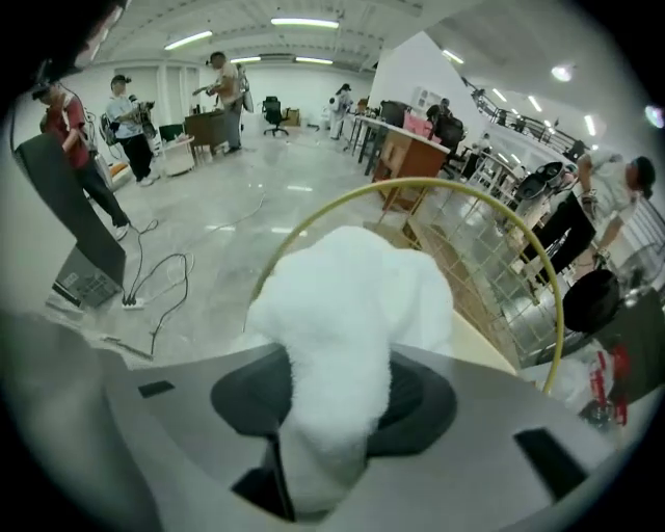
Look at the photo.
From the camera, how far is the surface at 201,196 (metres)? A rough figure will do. 1.24 m
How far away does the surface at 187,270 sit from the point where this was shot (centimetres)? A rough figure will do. 77 cm
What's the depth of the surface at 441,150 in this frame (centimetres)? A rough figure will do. 103 cm
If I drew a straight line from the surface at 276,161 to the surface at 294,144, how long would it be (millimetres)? 1259 mm
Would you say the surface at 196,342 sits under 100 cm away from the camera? yes
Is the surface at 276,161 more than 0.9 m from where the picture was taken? yes
